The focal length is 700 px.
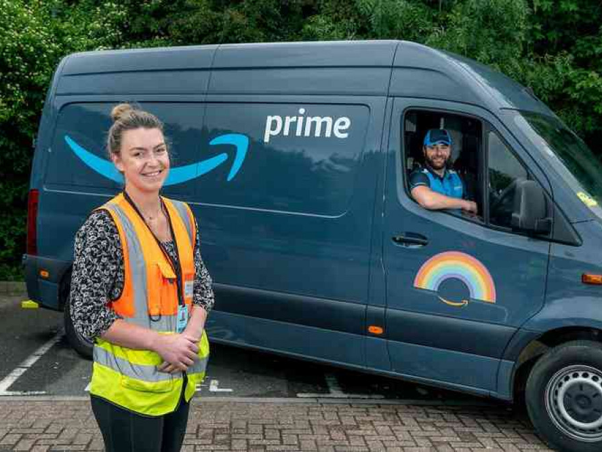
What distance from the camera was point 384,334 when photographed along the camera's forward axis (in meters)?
4.83

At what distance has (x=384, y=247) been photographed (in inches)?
188

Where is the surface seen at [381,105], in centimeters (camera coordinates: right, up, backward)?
(56, 84, -487)

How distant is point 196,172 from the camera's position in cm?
558

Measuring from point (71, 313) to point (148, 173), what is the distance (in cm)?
51

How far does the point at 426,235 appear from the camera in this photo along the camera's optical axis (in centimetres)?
466

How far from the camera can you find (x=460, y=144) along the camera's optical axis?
194 inches

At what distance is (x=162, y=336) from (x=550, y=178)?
2991 millimetres

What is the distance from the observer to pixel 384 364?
192 inches

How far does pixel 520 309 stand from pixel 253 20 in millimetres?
8521

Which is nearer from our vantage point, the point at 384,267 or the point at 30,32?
the point at 384,267

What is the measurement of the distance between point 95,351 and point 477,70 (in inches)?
139

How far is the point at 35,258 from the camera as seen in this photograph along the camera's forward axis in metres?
6.42

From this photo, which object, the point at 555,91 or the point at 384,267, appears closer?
the point at 384,267

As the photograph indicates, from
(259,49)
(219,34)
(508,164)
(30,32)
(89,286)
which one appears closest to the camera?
(89,286)

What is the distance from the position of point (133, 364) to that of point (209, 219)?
3.27 metres

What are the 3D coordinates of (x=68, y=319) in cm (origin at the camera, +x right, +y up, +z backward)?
(-212, -85, -635)

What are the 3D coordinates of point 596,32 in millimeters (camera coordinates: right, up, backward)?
(4798, 3127, -11228)

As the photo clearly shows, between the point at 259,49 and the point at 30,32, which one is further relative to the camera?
the point at 30,32

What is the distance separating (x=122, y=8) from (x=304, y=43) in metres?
8.10

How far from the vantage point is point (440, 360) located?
4.67 metres

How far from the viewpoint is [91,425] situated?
15.2ft

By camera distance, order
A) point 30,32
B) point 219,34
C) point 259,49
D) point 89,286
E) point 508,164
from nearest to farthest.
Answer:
1. point 89,286
2. point 508,164
3. point 259,49
4. point 30,32
5. point 219,34
